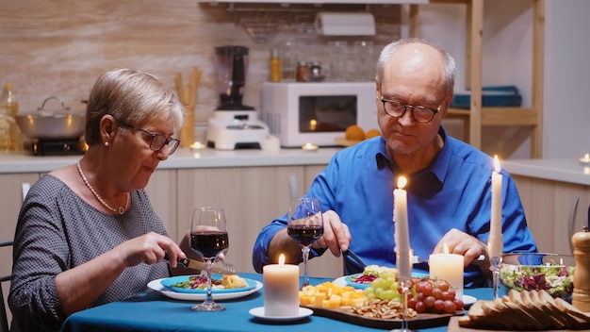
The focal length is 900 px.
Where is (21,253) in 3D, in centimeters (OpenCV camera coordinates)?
(-62, 20, 203)

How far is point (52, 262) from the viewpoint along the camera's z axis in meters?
2.02

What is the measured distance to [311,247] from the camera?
2342 mm

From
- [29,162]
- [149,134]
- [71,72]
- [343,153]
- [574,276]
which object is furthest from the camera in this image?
[71,72]

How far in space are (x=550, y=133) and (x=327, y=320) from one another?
3.03 m

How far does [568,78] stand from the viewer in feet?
14.7

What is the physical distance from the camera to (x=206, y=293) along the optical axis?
75.0 inches

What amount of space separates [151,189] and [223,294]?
203 centimetres

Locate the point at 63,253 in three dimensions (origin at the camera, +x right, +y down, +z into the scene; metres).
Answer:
(-0.54, 0.20, 2.08)

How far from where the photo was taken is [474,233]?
2381 millimetres

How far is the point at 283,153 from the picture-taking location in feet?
13.6

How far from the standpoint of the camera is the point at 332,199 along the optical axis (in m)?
2.58

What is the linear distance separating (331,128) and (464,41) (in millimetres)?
1033

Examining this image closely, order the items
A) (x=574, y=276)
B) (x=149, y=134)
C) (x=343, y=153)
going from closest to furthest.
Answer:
(x=574, y=276) < (x=149, y=134) < (x=343, y=153)

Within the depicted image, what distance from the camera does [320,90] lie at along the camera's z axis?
4297mm

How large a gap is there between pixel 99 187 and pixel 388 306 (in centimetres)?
88

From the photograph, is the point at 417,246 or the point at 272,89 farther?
the point at 272,89

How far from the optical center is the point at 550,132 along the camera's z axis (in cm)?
449

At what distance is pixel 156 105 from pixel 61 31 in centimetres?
235

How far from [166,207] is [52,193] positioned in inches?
70.7

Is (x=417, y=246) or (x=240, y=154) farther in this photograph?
(x=240, y=154)

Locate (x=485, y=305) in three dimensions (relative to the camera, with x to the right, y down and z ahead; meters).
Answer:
(0.34, 0.25, 1.62)

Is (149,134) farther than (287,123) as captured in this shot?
No
